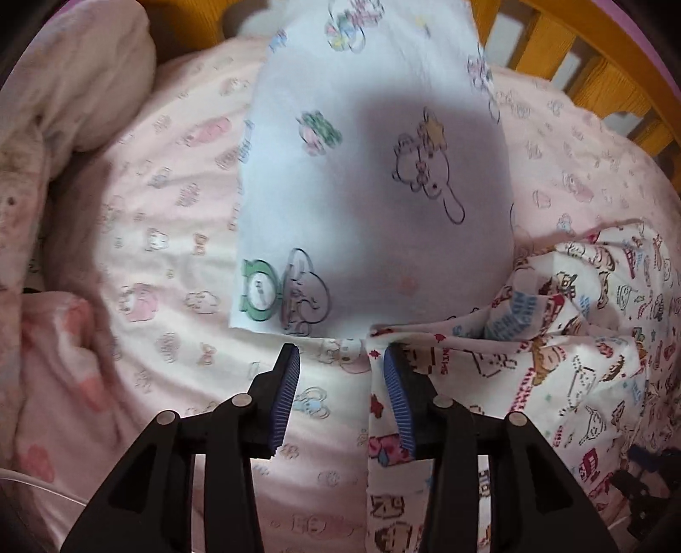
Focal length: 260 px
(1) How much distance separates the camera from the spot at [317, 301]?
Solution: Maybe 122 mm.
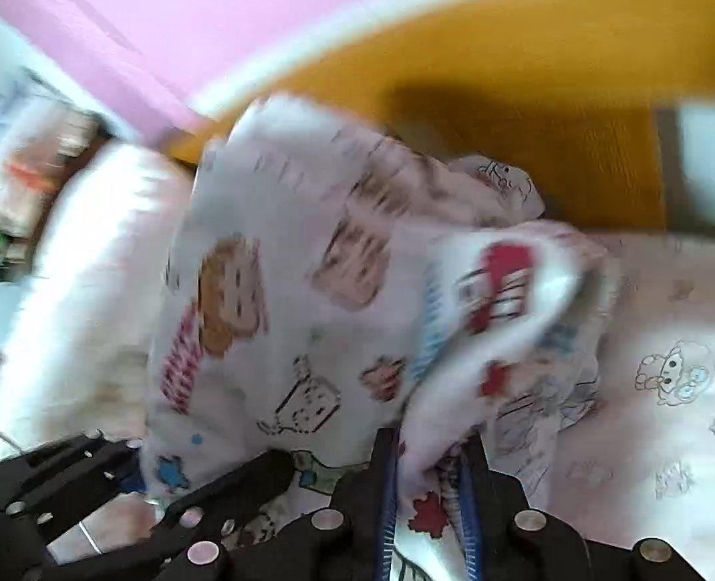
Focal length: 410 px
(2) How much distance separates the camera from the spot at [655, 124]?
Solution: Maybe 150 mm.
